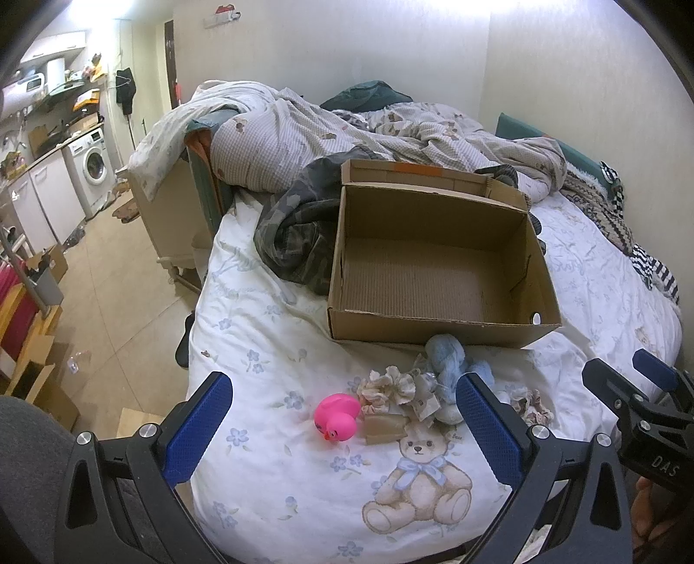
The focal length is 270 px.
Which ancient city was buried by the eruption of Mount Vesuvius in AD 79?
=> Pompeii
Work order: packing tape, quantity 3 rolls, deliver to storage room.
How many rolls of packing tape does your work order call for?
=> The work order calls for 3 rolls of packing tape.
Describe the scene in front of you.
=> A cluttered room with a bed in a pale floral sheet, on which sit an open cardboard box, rumpled blankets and a few small items, with a kitchen-like area to the left.
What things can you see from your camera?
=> Cardboard box, pink rubber duck, crumpled cloths, bedding, washing machine, gripper fingers
Range to the pink rubber duck at column 337, row 417? Use centimeters.
=> That's 22.5 centimetres.
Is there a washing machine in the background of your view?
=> Yes, on the left.
